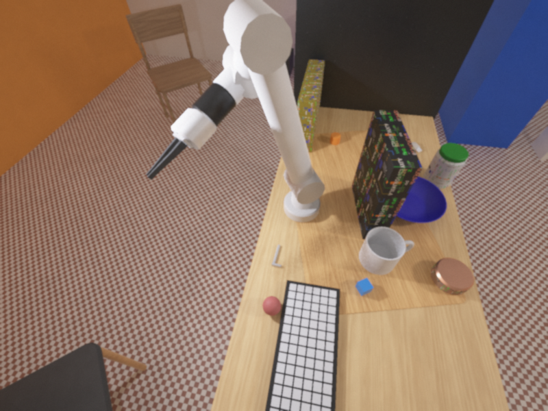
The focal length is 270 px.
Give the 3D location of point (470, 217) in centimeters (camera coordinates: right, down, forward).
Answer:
(132.0, 8.0, 182.2)

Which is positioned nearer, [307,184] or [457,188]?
[307,184]

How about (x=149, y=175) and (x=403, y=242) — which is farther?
(x=403, y=242)

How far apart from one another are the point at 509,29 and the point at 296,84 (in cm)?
158.8

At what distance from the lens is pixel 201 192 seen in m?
2.030

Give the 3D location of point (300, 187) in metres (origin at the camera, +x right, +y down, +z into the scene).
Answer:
(0.066, -0.046, 0.683)

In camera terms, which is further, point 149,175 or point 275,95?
point 149,175

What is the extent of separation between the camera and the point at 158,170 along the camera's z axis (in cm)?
52.6

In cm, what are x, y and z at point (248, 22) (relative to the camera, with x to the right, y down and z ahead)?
(-3.4, -24.4, 36.3)

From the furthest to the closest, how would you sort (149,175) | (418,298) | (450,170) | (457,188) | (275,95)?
(457,188) > (450,170) > (418,298) > (149,175) > (275,95)

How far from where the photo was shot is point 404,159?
551 mm

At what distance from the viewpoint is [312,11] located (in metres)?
0.900

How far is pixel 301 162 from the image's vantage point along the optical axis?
2.051 ft

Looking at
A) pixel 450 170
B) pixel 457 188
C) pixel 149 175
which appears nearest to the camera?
pixel 149 175

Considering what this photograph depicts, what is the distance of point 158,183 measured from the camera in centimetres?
209.4

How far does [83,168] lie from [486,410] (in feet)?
8.816

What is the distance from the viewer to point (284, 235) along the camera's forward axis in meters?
0.767

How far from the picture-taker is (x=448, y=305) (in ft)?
2.092

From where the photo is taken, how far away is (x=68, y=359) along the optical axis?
947mm

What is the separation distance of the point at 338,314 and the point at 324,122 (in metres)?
0.750

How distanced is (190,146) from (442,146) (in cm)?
71.1

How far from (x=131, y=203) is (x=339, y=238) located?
1728mm

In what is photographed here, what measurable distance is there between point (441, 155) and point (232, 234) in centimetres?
130.2
